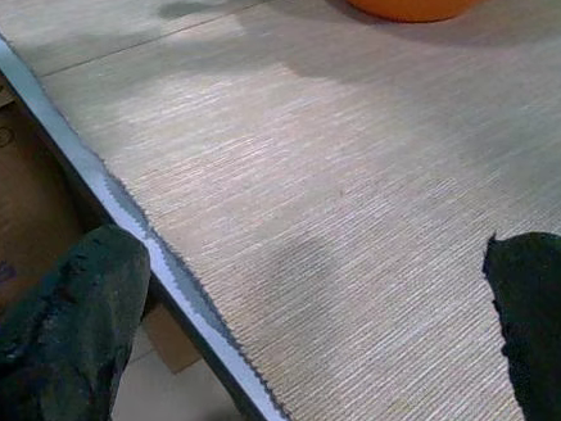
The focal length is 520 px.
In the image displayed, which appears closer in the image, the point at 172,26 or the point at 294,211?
the point at 294,211

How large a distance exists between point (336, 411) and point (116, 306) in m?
0.087

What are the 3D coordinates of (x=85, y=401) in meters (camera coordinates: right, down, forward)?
(-0.026, 0.025, 0.068)

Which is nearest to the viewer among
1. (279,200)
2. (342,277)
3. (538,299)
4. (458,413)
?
(538,299)

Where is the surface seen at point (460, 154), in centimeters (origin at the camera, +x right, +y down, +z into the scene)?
(7.6, -2.3, 21.8)

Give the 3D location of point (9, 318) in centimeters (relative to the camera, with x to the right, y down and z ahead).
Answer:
(-3.5, 1.4, 6.7)

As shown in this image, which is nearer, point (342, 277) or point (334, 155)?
point (342, 277)

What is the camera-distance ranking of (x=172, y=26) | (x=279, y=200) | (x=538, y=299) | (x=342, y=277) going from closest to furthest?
1. (x=538, y=299)
2. (x=342, y=277)
3. (x=279, y=200)
4. (x=172, y=26)

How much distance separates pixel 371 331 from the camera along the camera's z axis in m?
0.161

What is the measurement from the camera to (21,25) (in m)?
0.306

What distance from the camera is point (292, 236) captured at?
18.9cm

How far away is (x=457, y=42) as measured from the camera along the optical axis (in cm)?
28.1

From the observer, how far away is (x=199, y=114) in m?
0.241

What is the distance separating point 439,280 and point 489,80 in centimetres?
13.0

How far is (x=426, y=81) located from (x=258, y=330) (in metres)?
0.159

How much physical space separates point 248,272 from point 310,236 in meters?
0.027

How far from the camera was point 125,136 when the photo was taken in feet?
0.761

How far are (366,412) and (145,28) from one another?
0.805 feet

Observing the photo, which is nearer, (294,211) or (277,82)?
(294,211)

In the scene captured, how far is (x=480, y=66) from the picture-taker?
0.265 meters

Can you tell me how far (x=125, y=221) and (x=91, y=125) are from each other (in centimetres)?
6.5

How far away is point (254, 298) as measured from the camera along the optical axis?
17.1 centimetres

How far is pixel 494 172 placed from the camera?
0.210m
